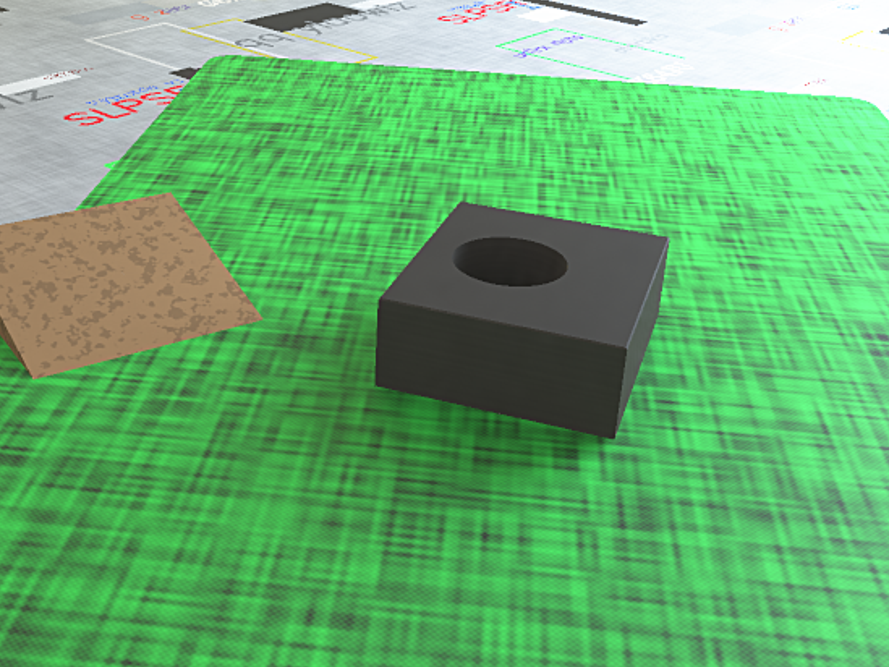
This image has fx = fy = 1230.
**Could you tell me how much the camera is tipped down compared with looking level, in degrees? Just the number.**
28

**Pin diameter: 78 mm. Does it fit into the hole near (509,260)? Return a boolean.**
False

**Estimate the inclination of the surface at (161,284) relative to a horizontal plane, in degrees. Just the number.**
15

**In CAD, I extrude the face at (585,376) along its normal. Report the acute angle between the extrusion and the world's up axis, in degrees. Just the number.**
90

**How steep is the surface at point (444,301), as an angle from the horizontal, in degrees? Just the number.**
1

